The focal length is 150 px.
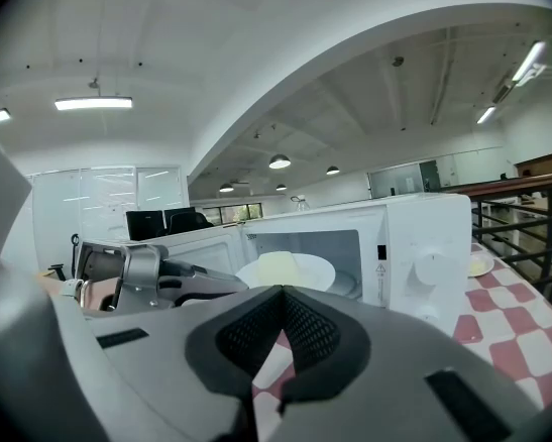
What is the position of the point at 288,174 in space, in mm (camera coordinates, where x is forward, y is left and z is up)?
(5929, -476, 1886)

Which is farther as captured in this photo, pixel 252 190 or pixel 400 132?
pixel 252 190

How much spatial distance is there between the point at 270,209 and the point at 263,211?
309mm

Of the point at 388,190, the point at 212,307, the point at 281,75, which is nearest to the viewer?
the point at 212,307

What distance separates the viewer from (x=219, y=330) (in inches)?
2.24

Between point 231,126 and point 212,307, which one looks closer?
point 212,307

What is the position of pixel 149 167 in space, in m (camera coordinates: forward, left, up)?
(2.552, 2.600, 1.069)

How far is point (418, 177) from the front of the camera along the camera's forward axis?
366.0 cm

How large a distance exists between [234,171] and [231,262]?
203.20 inches

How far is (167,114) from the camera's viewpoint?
2629 millimetres

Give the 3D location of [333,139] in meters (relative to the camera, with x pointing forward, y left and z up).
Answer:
(4.260, -1.804, 2.579)

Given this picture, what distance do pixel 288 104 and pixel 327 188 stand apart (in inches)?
138.45

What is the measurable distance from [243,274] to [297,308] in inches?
6.20

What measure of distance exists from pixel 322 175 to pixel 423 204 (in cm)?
577.9

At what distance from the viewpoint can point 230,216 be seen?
5.997m

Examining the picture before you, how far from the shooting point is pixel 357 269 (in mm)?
407

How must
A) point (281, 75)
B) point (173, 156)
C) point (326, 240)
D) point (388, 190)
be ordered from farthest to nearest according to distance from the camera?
1. point (388, 190)
2. point (173, 156)
3. point (281, 75)
4. point (326, 240)

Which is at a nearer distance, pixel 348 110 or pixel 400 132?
pixel 348 110

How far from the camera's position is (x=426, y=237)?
12.2cm

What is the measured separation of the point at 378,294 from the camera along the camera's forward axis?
0.191m

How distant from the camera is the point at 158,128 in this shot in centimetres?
258.7

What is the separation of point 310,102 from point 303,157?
2.423 meters

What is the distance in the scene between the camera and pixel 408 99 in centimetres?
211.1
